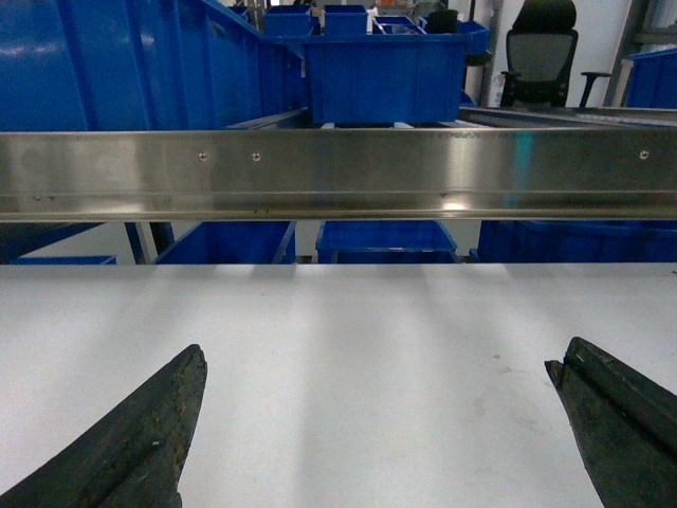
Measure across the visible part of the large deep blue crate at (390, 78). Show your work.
True size ≈ 32.6 cm
Endpoints: (309, 80), (462, 77)
Size in the image = √((462 - 309)² + (80 - 77)²) = 153 px
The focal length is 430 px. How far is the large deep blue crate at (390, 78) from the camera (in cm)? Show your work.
Depth = focal length · true size / size in the image = 430 · 32.6 / 153 = 91.6 cm
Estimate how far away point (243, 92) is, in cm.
73.1
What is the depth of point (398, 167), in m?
0.467
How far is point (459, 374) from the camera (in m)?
0.393
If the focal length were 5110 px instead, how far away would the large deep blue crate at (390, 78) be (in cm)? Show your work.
Depth = focal length · true size / size in the image = 5110 · 32.6 / 153 = 1088.8 cm
